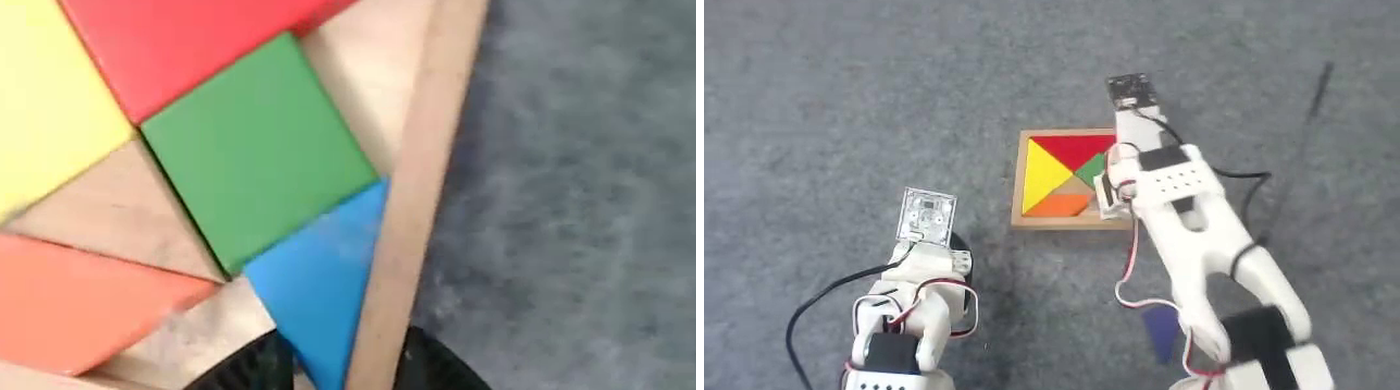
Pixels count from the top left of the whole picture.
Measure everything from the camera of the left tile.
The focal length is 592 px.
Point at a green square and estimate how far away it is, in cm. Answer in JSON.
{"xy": [258, 144], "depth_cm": 13.5}
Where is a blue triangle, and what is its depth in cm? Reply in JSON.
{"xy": [320, 285], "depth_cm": 13.6}
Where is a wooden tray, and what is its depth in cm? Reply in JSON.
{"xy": [438, 153], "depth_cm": 12.8}
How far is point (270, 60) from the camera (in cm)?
13.3
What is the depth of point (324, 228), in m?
0.136
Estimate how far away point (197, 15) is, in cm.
13.3
